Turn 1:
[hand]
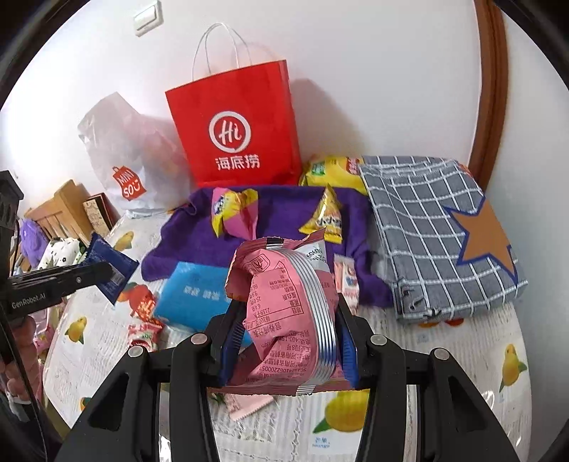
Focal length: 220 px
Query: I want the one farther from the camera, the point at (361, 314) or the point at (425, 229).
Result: the point at (425, 229)
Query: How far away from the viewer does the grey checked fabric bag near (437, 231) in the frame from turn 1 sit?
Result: 30.1 centimetres
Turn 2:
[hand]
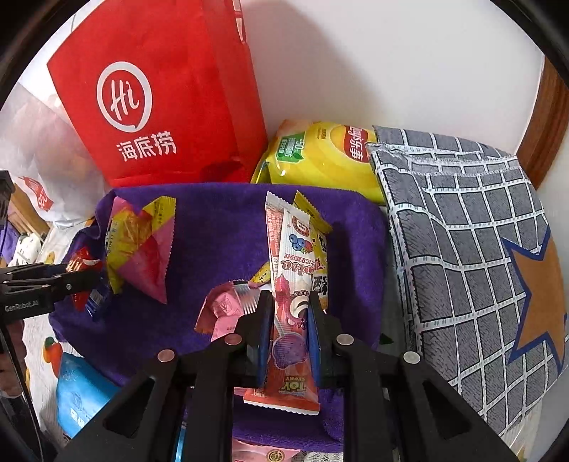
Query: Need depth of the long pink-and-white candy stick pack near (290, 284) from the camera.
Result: 10.8 centimetres
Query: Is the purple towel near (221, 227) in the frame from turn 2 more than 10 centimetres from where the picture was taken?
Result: yep
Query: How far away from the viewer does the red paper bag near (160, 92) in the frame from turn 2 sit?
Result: 13.1 centimetres
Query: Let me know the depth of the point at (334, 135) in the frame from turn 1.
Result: 44.9 centimetres
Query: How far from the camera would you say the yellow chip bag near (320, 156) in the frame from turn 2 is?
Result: 21.2 centimetres
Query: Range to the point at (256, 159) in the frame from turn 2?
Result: 22.9 centimetres
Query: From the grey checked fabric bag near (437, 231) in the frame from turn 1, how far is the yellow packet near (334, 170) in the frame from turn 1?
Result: 23.0 centimetres
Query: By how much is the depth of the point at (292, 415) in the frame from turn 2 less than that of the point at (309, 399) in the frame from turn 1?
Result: 7.5 centimetres
